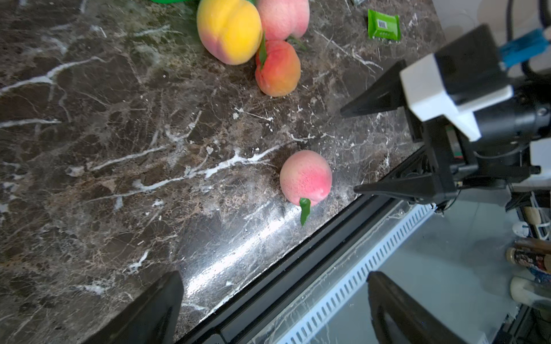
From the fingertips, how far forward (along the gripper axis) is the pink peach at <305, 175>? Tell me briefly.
6.3 inches along the approach axis.

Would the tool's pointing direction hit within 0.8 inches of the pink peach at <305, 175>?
no

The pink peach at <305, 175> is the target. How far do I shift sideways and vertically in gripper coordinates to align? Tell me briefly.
Move 1.6 inches right and 1.2 inches down.

